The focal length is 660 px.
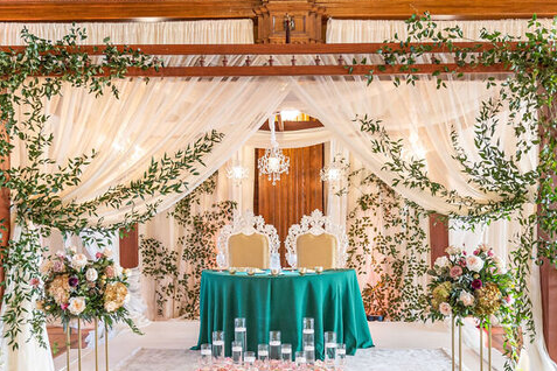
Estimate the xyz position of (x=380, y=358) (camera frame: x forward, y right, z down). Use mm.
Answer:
(5261, 824, 1406)

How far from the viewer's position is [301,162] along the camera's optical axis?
9156 mm

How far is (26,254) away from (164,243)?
466 centimetres

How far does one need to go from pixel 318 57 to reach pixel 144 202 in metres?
1.32

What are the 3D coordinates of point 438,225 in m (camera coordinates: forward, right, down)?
(6.55, 1.60, 0.40)

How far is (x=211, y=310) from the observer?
555cm

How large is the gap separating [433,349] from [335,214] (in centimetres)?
292

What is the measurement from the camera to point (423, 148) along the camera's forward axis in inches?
153

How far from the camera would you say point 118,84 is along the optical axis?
3.95 metres

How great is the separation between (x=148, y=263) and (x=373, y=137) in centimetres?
500

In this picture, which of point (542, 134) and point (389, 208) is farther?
point (389, 208)

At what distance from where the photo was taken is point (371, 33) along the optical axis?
24.1ft

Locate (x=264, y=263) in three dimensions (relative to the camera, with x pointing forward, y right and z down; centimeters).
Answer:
(713, -15, 84)

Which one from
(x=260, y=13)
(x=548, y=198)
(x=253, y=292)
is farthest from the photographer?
(x=260, y=13)

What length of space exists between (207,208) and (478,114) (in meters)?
4.94

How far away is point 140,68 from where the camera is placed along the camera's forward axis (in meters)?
3.78

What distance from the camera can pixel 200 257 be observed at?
827 cm

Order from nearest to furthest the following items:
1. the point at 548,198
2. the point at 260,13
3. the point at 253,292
the point at 548,198, the point at 253,292, the point at 260,13

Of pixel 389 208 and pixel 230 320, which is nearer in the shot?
pixel 230 320

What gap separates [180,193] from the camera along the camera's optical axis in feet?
12.9

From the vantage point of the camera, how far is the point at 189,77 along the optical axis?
3897 mm

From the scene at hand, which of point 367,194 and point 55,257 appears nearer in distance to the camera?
point 55,257

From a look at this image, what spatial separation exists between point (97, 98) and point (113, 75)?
0.69ft
